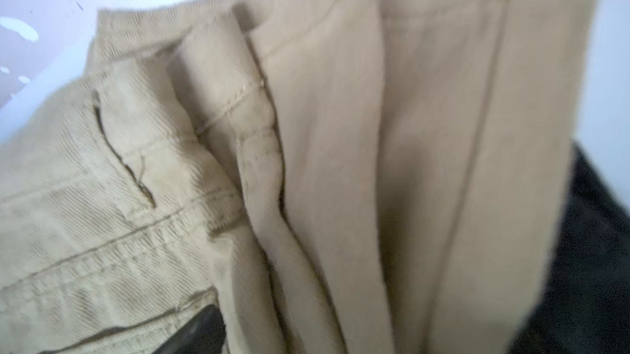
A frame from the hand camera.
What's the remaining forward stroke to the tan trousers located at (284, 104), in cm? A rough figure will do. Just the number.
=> 5
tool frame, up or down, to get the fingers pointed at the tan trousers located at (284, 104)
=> up
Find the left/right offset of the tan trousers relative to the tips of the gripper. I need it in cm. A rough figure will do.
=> 3 to the left
